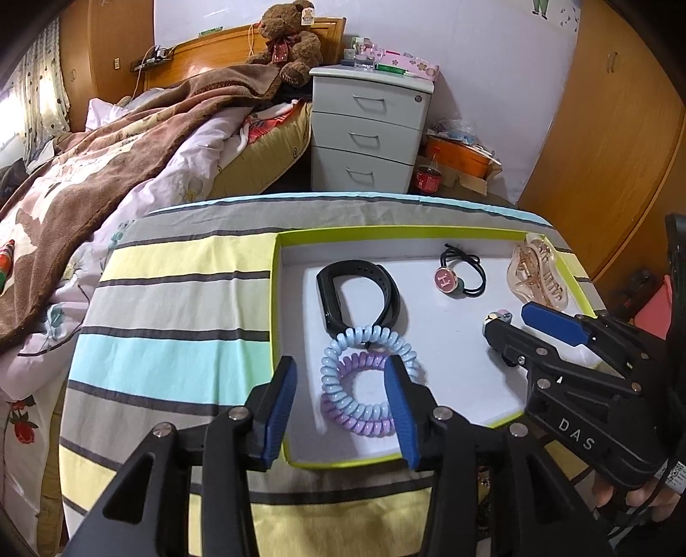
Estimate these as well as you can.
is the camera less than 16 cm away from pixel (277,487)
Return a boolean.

true

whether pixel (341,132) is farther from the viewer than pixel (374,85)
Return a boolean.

true

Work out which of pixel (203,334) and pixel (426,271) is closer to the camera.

pixel (203,334)

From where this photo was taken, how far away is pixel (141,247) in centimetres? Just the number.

20.8

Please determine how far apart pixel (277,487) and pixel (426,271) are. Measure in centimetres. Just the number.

19.0

